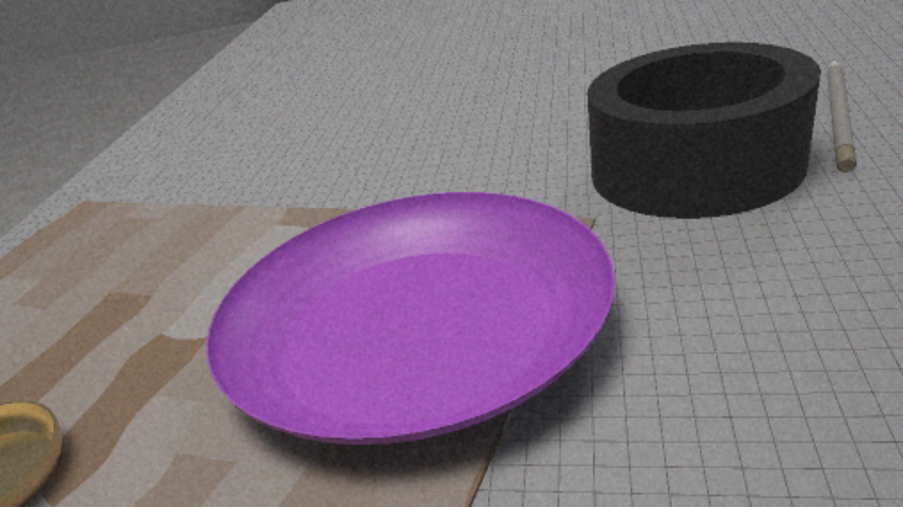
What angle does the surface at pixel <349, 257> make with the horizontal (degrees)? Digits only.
28

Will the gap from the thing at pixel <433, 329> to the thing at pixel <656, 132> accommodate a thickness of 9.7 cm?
Nope

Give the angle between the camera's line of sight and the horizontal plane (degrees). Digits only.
31

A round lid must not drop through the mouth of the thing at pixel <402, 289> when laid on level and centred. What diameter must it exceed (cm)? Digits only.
16.8

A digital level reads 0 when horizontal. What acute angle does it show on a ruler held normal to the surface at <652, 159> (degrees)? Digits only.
0

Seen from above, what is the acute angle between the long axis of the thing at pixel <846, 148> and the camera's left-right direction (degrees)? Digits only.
71

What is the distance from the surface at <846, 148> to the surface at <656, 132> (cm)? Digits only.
10.3

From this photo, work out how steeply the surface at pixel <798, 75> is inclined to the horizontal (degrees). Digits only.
0

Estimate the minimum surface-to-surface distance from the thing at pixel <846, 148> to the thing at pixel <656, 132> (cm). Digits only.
1.1

